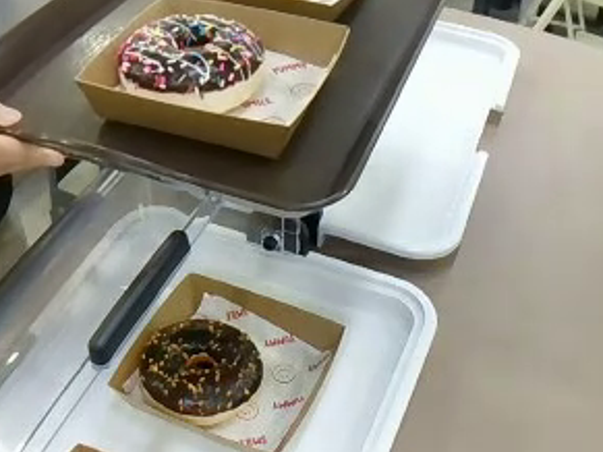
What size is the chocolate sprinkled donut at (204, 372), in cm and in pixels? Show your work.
True span ≈ 9.2 cm
Edge pixels: (151, 340), (252, 398)
Span in pixels = √((252 - 151)² + (398 - 340)²) = 116 px
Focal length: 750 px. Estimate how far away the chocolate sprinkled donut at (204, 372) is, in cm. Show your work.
Distance = focal length × true span / span in pixels = 750 × 9.2 / 116 = 59.5 cm
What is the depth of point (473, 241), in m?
0.709
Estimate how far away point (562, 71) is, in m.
0.937
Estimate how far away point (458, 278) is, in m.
0.676
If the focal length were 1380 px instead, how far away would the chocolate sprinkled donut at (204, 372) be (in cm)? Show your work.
Distance = focal length × true span / span in pixels = 1380 × 9.2 / 116 = 109.4 cm
